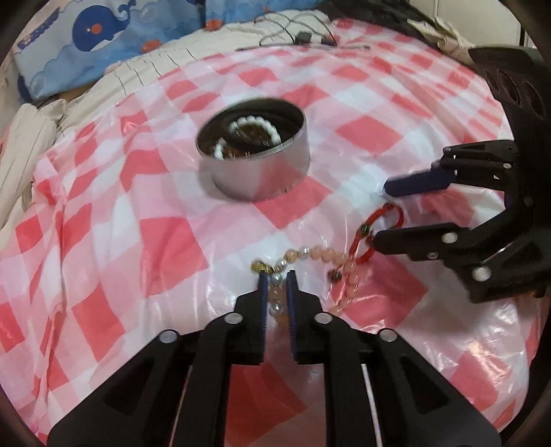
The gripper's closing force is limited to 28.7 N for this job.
**Question:** Where along the depth axis is the red-and-white checked plastic cloth at (x=138, y=206), counting from the camera?
**Answer:** around 14.0 cm

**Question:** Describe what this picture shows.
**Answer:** A black gripper reaches over a shiny checked cloth with beaded strings and a round metal container on it, while a robotic-looking black hand comes in from the right.

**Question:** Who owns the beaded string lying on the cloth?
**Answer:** Can't tell from the photo.

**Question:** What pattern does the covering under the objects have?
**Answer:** It has a red-and-white checked pattern.

**Question:** Has the round metal tin at (x=262, y=175) got more than 40 cm of space between it and the camera?
**Answer:** no

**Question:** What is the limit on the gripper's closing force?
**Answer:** 28.7 N

**Question:** Report the depth value at the spot at (x=228, y=243).
**Answer:** around 14.6 cm

